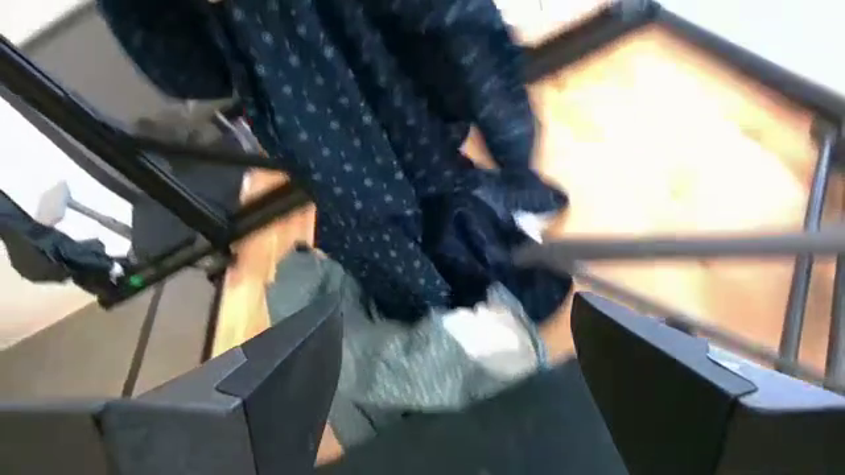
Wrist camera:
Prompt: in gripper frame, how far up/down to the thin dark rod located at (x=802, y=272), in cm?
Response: 7.2 down

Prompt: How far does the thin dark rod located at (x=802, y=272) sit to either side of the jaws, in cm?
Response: 25.6 to the right

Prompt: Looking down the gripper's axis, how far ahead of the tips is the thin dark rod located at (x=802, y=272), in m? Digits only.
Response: 0.176

